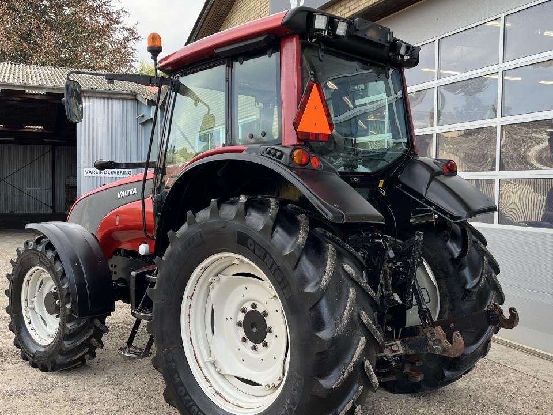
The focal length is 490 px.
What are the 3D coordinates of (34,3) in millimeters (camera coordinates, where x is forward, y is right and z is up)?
(25399, -12690, 10667)

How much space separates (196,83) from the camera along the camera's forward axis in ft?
10.1

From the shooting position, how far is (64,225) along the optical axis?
3730mm

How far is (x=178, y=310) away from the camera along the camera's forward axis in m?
2.62

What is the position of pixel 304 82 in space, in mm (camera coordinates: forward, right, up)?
(2479, 141, 631)

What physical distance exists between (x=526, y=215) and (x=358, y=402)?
10.7 ft

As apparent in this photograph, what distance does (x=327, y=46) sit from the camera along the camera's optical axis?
8.72 ft

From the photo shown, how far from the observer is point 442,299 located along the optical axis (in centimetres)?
304

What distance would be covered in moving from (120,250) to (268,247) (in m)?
2.23

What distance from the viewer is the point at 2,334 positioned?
4.63m

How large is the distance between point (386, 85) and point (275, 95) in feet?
3.00

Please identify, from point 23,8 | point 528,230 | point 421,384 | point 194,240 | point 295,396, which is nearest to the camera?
point 295,396

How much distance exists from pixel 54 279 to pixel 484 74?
4432 millimetres

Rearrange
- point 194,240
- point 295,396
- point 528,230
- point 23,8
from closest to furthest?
point 295,396, point 194,240, point 528,230, point 23,8

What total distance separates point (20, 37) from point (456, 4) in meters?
25.4

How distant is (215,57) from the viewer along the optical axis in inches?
113

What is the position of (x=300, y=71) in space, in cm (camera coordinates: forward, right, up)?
(246, 12, 68)

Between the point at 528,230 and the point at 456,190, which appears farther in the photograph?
the point at 528,230

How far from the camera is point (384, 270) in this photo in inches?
106

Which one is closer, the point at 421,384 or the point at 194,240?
the point at 194,240

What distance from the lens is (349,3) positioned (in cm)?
691

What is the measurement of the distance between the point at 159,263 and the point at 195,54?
1269mm

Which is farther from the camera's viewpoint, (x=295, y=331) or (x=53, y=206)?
(x=53, y=206)
